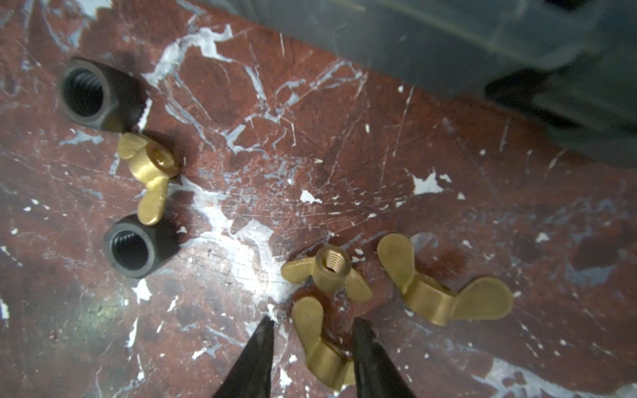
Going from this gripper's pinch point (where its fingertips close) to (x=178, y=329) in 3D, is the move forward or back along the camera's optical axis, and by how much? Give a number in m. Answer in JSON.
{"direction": "forward", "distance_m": 0.020}

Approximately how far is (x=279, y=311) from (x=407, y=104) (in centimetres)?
10.3

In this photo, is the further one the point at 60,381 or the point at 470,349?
the point at 60,381

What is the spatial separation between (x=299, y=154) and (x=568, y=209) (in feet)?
0.36

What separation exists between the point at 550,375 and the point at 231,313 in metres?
0.15

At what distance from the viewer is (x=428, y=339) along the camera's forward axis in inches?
4.08

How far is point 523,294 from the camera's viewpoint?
0.10 metres

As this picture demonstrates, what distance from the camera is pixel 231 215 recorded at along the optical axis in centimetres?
10.2

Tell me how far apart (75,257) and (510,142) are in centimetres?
20.4

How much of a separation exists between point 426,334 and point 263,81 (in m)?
0.13

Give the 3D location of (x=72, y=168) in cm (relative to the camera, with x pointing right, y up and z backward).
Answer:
(-11.2, 1.4, -10.6)

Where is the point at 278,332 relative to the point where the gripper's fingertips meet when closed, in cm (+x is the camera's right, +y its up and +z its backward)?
(-1.4, -1.0, -1.5)

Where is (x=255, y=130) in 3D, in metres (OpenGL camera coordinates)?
(-0.023, 0.028, -0.096)

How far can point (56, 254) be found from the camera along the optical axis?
0.11m

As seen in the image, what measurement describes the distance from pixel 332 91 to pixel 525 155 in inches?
3.15

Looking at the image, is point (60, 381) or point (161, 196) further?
point (60, 381)

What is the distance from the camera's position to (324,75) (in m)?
0.09

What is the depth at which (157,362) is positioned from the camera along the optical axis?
0.12 metres

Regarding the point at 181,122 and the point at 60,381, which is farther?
the point at 60,381

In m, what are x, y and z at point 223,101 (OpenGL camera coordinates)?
(-0.037, 0.039, -0.095)

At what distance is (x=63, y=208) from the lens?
0.358ft

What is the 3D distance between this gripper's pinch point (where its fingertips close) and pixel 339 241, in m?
0.04

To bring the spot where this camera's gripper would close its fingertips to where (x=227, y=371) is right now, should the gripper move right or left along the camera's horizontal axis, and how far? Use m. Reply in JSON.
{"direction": "left", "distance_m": 0.041}

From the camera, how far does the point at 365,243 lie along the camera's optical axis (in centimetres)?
9.9

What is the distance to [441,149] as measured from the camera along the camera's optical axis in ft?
0.30
